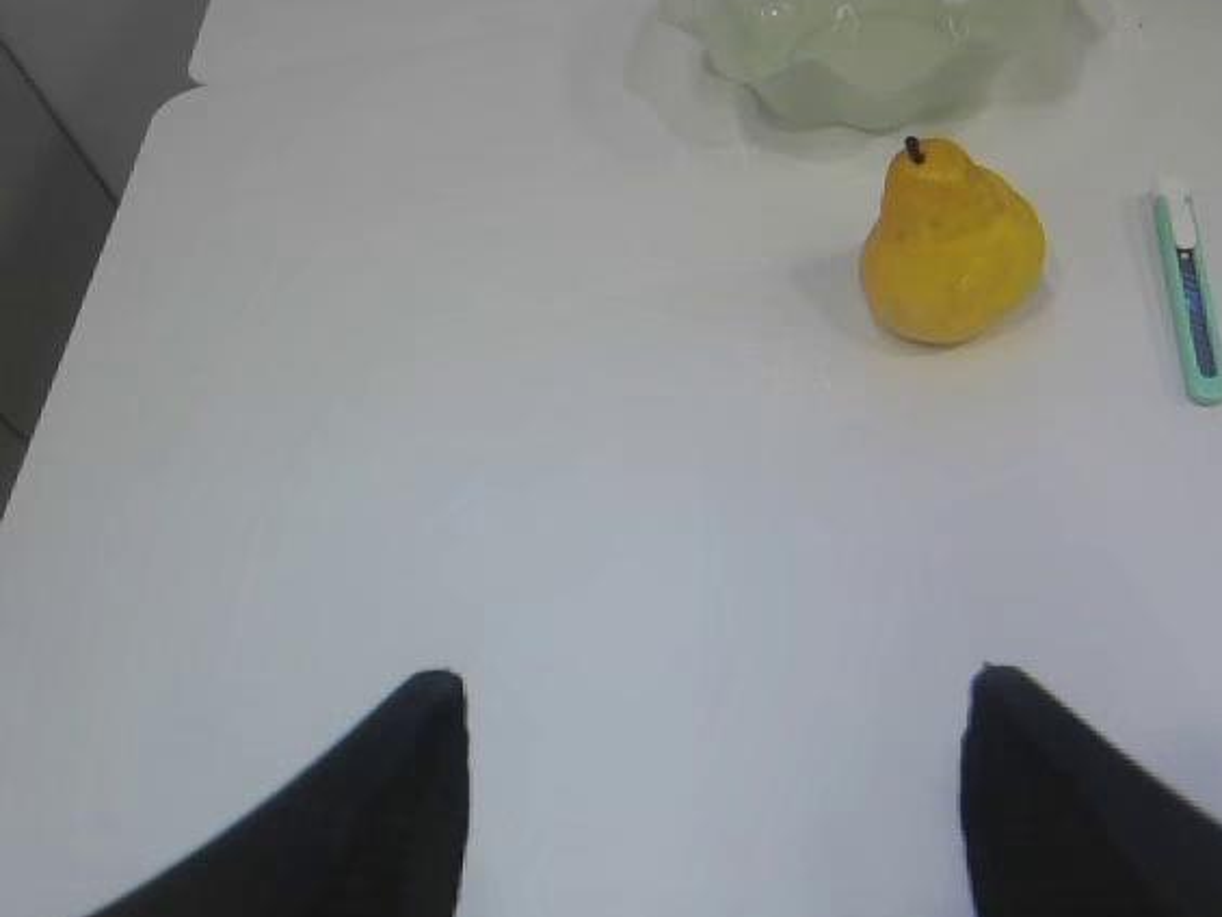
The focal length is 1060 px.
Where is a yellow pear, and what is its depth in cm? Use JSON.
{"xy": [950, 251], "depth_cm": 41.4}
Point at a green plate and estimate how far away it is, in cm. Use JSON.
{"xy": [868, 78], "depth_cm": 58.5}
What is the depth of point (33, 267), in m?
1.15
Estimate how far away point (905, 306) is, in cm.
43.5
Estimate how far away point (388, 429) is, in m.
0.48
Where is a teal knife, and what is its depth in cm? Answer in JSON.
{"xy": [1188, 295], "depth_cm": 45.0}
